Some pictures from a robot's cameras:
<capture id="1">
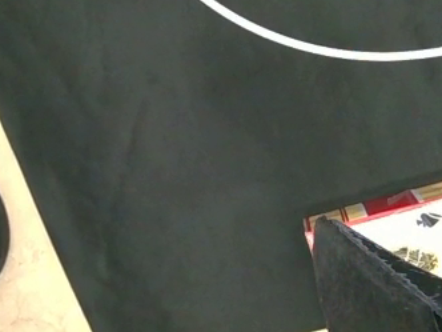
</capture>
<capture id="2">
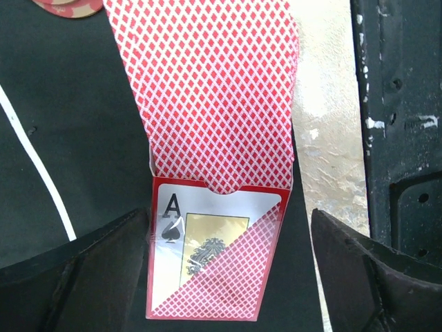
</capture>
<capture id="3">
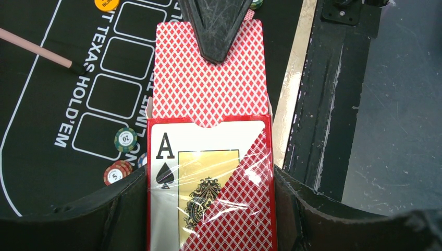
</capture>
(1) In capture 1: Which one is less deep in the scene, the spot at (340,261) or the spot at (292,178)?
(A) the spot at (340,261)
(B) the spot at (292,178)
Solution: A
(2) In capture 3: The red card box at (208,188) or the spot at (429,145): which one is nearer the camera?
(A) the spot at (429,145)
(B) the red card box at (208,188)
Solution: B
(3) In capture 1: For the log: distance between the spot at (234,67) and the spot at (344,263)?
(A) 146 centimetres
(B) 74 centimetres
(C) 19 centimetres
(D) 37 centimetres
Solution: C
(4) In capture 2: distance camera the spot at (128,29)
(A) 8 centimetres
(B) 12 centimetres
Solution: B
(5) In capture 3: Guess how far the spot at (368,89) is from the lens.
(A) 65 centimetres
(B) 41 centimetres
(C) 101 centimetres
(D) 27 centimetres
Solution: B
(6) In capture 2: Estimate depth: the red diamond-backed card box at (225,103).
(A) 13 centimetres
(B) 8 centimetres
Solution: A
